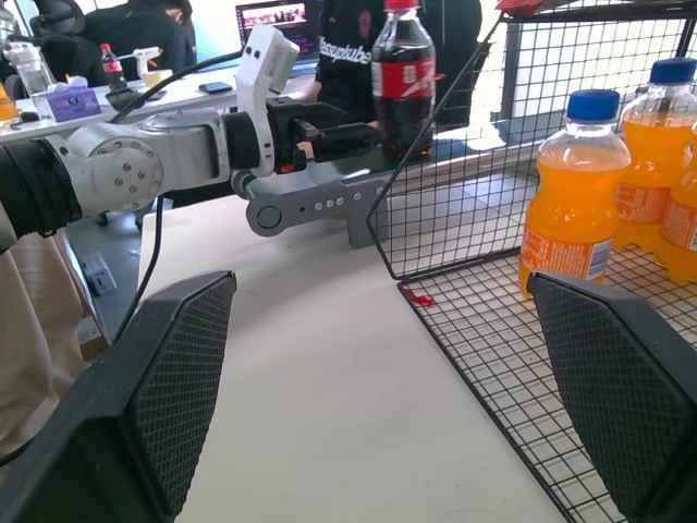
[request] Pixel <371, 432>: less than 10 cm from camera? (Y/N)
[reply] N
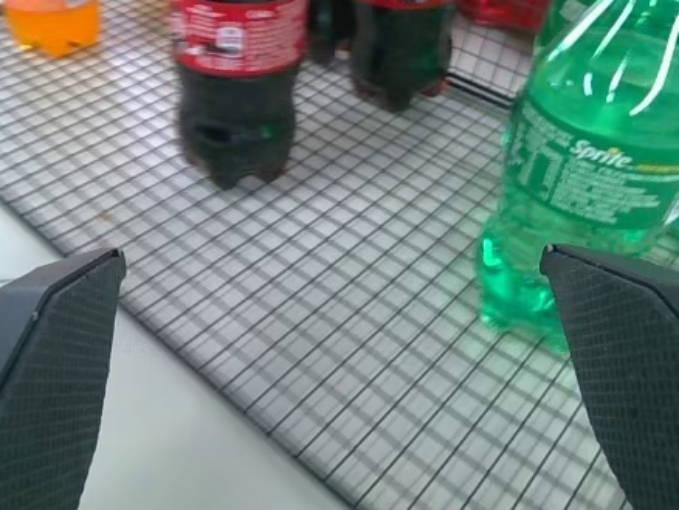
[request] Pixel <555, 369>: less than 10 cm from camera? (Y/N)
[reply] N
